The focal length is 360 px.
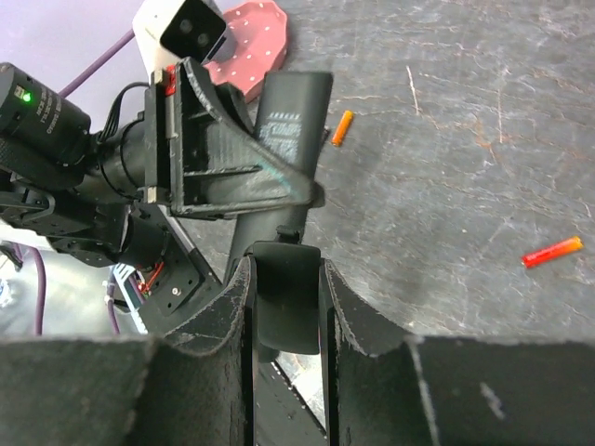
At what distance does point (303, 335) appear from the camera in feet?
0.489

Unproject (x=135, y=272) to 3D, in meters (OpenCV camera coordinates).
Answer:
(-0.231, 0.071, 0.521)

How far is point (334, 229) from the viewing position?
0.389 m

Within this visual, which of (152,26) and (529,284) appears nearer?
(152,26)

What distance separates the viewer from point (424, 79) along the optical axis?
1.304 feet

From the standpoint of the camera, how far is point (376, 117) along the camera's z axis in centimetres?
41.0

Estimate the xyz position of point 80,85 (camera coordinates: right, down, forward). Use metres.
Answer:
(-0.356, -0.229, 0.593)

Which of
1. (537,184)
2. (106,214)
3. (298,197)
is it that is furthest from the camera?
(106,214)

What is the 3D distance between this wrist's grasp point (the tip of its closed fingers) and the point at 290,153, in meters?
0.089

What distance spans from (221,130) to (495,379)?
0.218 metres

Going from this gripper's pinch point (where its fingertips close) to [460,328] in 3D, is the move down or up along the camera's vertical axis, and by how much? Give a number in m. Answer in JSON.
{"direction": "down", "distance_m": 0.070}

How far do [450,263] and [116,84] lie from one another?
607 mm

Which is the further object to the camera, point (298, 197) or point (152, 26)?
point (152, 26)

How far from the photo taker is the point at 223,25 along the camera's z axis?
0.263 meters

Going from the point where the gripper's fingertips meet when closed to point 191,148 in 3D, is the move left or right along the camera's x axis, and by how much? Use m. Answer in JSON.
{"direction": "left", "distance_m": 0.063}

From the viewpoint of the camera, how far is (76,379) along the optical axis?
3.1 cm

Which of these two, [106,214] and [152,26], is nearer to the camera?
[152,26]

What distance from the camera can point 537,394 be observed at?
1.21 inches

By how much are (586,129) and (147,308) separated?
1.666ft

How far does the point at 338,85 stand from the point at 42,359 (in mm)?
464

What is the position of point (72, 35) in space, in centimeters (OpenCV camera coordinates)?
(-34.0, -28.6, 54.6)

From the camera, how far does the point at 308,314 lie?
0.479 feet

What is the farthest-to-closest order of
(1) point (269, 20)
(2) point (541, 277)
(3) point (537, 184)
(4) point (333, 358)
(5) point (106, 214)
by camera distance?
(1) point (269, 20)
(5) point (106, 214)
(3) point (537, 184)
(2) point (541, 277)
(4) point (333, 358)

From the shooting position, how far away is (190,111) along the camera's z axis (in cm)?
22.9

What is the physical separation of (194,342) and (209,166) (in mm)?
172

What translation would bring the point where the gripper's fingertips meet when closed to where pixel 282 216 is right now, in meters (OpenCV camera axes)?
(-0.006, -0.023, 0.067)

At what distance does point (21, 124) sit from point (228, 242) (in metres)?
0.255
